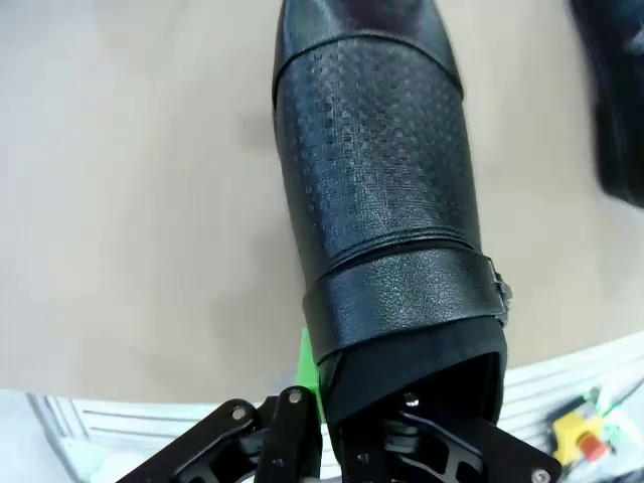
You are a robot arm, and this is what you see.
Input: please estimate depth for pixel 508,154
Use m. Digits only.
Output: 0.205
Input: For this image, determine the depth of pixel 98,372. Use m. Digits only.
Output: 0.223
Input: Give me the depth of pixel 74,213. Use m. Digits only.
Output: 0.193
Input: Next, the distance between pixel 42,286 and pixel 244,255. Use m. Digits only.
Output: 0.154
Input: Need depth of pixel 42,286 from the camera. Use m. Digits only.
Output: 0.203
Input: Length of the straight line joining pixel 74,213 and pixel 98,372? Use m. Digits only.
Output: 0.118
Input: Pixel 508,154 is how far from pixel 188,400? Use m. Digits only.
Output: 0.272
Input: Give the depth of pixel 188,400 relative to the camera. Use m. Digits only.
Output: 0.233
